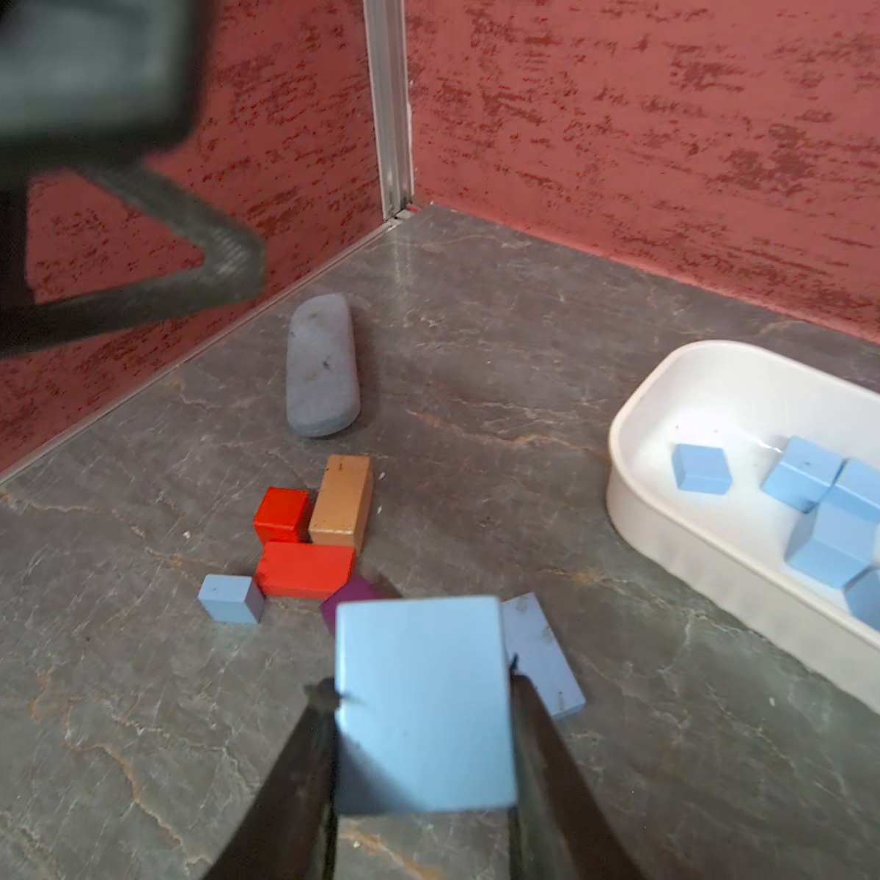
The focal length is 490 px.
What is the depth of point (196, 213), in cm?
12.5
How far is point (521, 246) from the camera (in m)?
0.584
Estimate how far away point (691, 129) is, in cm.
45.3
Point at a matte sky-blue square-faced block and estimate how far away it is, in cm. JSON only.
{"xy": [420, 652], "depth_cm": 8.4}
